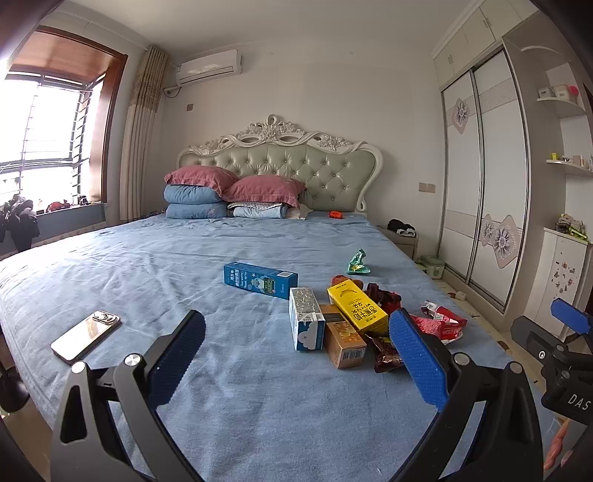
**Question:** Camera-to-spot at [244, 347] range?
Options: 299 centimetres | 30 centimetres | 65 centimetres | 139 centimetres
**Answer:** 30 centimetres

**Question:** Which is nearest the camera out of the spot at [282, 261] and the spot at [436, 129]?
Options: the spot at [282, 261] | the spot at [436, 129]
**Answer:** the spot at [282, 261]

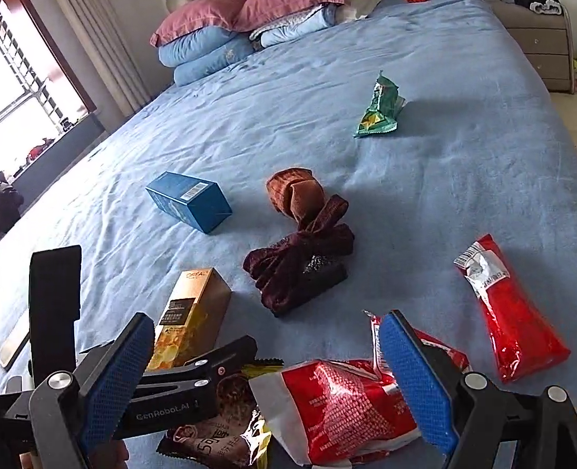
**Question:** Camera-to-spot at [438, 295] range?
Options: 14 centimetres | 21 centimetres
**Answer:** 21 centimetres

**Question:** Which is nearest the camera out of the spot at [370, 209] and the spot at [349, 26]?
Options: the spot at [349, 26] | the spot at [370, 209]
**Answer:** the spot at [370, 209]

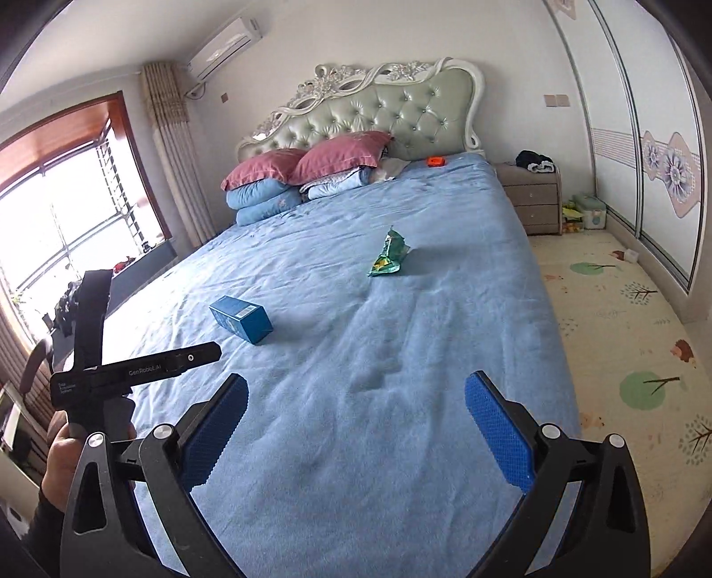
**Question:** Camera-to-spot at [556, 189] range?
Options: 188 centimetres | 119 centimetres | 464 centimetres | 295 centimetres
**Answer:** 119 centimetres

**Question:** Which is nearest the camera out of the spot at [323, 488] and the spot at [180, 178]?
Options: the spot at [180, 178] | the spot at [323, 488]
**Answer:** the spot at [323, 488]

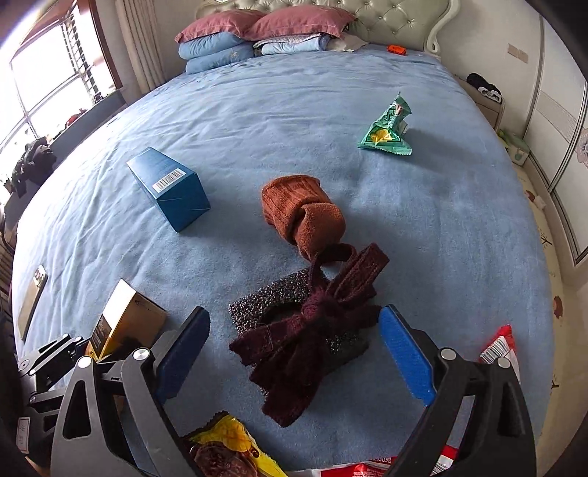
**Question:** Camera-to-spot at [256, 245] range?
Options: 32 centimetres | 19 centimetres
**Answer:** 19 centimetres

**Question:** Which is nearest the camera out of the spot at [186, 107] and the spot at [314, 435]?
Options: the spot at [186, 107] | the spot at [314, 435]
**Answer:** the spot at [314, 435]

